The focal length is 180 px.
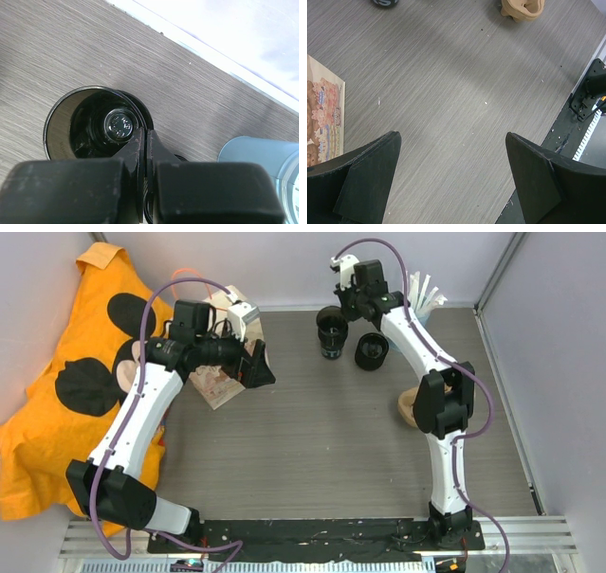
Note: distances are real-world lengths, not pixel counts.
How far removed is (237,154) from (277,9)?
205 millimetres

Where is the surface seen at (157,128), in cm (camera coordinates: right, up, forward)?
(1.3, -2.9, 32.1)

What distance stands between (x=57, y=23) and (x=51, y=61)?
0.068m

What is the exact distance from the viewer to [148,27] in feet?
1.085

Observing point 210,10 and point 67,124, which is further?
point 210,10

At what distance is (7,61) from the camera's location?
0.300 metres

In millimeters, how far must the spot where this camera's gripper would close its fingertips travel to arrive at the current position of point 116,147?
68

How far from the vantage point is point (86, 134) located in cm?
18.6

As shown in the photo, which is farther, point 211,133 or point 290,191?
point 211,133

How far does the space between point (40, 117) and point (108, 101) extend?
176 mm

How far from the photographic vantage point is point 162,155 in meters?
0.089

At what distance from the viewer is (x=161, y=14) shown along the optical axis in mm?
343

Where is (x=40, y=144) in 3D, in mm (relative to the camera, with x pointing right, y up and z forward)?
(-180, -53, 297)

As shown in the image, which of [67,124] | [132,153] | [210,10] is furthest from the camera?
[210,10]

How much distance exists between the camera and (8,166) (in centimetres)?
28.9

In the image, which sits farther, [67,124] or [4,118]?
[4,118]

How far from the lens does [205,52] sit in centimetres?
34.4

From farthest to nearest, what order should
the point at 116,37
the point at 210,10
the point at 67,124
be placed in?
the point at 116,37 > the point at 210,10 > the point at 67,124

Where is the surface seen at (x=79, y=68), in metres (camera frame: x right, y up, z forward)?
(-0.122, 0.074, 0.312)

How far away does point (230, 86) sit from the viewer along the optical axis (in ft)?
1.120

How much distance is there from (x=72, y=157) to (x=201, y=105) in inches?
9.42

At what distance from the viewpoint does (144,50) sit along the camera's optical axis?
1.075ft

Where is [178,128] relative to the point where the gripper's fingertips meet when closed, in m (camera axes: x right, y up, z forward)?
(0.052, -0.011, 0.175)

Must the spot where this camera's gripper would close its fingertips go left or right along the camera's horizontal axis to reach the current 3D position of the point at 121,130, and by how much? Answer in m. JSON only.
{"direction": "left", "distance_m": 0.030}

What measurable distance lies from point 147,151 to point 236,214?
71 mm

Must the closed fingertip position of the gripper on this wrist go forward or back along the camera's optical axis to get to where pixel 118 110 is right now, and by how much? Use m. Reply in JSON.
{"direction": "forward", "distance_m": 0.059}

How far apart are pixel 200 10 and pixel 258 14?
0.086 metres
